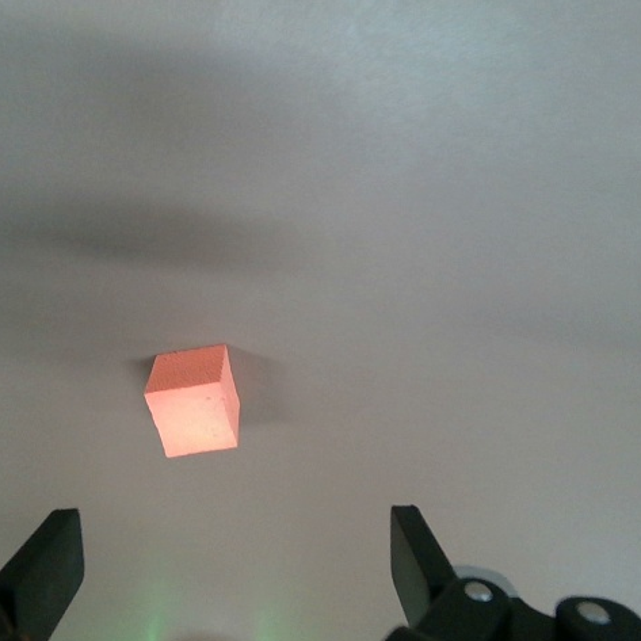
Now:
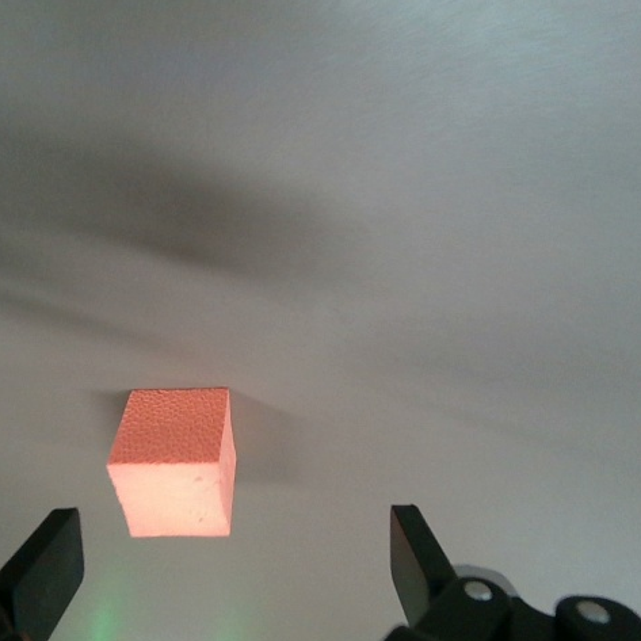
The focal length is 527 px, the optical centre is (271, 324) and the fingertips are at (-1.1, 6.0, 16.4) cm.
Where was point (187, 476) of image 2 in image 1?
[200, 396]
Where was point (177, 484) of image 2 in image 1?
[194, 404]
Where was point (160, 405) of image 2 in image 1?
[177, 359]
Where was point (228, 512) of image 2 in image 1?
[234, 428]
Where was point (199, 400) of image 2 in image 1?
[205, 353]
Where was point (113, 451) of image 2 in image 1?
[147, 386]
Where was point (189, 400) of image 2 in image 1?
[197, 354]
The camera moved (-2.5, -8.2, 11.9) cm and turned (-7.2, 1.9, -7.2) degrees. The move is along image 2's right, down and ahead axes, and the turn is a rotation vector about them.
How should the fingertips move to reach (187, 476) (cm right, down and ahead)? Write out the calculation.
In image 1: (200, 396)
Lens distortion: small
With the camera's turn undone = (200, 396) rotated by (7.2, -1.9, 7.2) degrees = (178, 319)
Parallax in y = 319 - 476 = -157 px
Pixels from centre = 319 - 324 = -5 px
Depth = (focal length * move down - pixels from centre * move ahead) / parallax = (527 * (-8.2) - (-5) * 11.9) / (-157) = (-4321.4 - (-59.5)) / (-157) = -4261.9 / (-157) = 27.1 cm
Right of the camera = (x - centre x) * depth / focal length = (187 - 271) * 27.1 / 527 = -4.3 cm
Down from the camera = (y - centre y) * depth / focal length = (476 - 324) * 27.1 / 527 = 7.8 cm
Offset = (right, down, depth) - fingertips = (-4.3, 7.8, 27.1) - (-1.1, 6.0, 16.4) = (-3.2, 1.8, 10.7) cm
Would the fingertips close on that exact spot? no
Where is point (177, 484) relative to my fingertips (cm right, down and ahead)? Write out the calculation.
In image 1: (194, 404)
Lens distortion: small
With the camera's turn undone = (194, 404) rotated by (7.2, -1.9, 7.2) degrees = (172, 326)
Parallax in y = 326 - 484 = -158 px
Pixels from centre = 326 - 324 = 2 px
Depth = (focal length * move down - pixels from centre * move ahead) / parallax = (527 * (-8.2) - 2 * 11.9) / (-158) = (-4321.4 - 23.8) / (-158) = -4345.2 / (-158) = 27.5 cm
Right of the camera = (x - centre x) * depth / focal length = (177 - 271) * 27.5 / 527 = -4.9 cm
Down from the camera = (y - centre y) * depth / focal length = (484 - 324) * 27.5 / 527 = 8.3 cm
Offset = (right, down, depth) - fingertips = (-4.9, 8.3, 27.5) - (-1.1, 6.0, 16.4) = (-3.8, 2.3, 11.1) cm
Would the fingertips close on that exact spot? no
